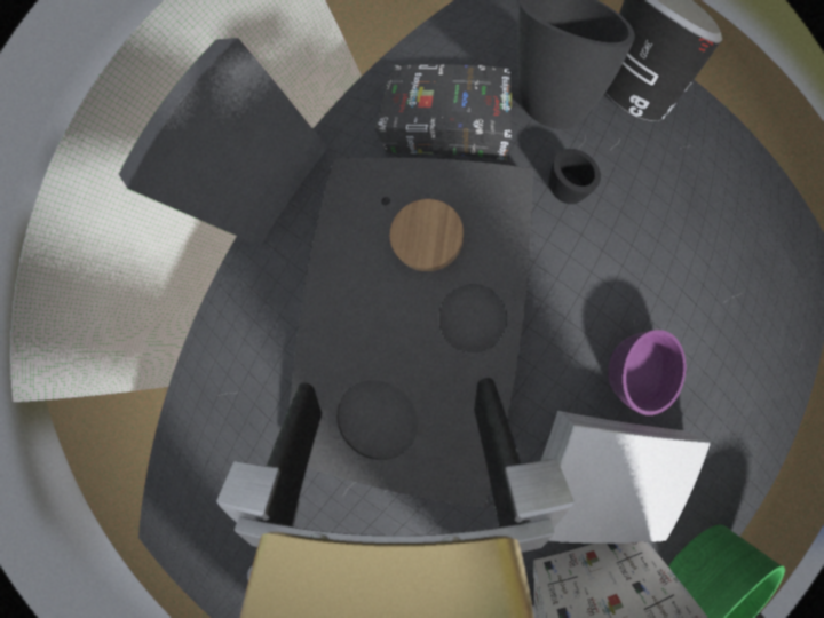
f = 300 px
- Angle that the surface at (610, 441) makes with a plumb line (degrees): 90
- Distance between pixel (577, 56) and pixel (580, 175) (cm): 8.3
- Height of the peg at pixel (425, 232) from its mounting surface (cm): 0.8
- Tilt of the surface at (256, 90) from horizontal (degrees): 90
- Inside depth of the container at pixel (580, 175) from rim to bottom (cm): 2.1
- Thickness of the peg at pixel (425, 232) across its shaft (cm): 4.1
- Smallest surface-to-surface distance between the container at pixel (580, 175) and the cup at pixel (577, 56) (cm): 3.0
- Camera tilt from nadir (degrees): 11
